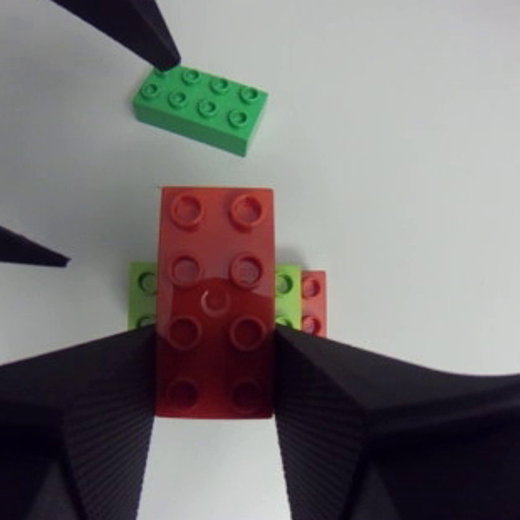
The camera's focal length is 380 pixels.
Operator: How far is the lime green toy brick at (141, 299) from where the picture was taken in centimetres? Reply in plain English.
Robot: Approximately 13.2 centimetres.
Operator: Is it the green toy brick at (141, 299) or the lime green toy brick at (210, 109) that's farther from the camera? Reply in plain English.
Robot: The lime green toy brick is farther.
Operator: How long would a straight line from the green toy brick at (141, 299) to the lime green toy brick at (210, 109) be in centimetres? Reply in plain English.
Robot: It comes to 10.0 centimetres.
